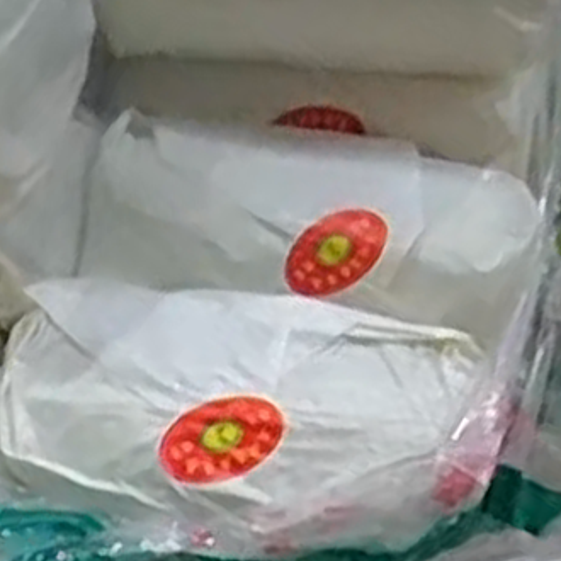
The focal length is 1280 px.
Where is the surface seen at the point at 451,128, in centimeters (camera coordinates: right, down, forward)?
(7.5, -6.7, 57.5)

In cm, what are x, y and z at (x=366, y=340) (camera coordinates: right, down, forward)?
(3.3, 2.4, 50.8)

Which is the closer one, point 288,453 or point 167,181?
point 288,453

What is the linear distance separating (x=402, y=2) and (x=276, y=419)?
0.573ft

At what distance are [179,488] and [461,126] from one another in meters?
0.212

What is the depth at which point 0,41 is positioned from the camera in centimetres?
45.1

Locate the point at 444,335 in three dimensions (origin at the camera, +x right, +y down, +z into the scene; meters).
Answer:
(0.064, 0.022, 0.510)

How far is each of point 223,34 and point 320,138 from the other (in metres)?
0.065

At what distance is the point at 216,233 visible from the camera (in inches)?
20.73

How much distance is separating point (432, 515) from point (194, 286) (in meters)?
0.136

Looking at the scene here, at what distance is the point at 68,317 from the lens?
50.4cm

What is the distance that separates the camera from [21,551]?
456 millimetres

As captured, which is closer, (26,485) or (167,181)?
(26,485)

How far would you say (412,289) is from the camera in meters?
0.531

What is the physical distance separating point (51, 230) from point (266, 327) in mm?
100

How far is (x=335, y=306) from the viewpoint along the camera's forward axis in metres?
0.522

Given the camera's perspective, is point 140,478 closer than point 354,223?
Yes

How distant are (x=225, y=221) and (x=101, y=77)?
0.095 meters

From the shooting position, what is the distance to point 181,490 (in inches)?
18.61

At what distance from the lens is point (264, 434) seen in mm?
480

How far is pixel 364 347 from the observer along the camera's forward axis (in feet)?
1.660
